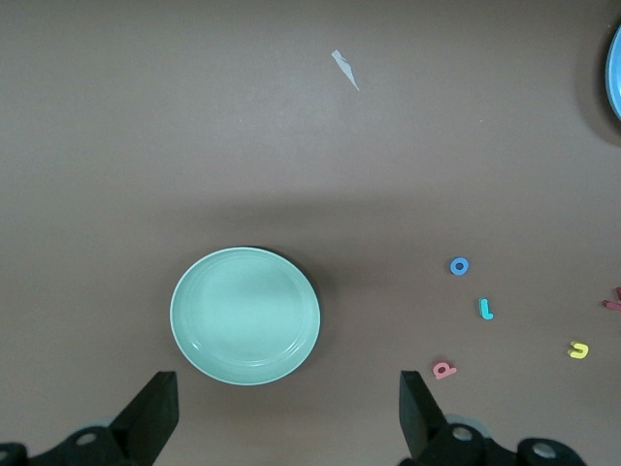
narrower than 9.2 cm, the blue plate located at [245, 306]? Reply YES or NO. NO
What's the range from the camera to the blue plate located at [245, 306], in cm? About 51.3 cm from the camera.
